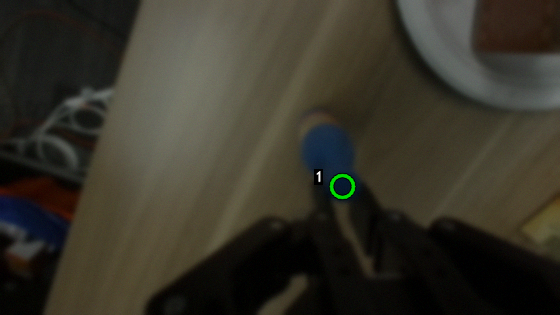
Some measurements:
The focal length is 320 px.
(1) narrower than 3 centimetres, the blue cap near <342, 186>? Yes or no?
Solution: Yes.
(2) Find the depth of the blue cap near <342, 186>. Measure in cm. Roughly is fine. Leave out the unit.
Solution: 15
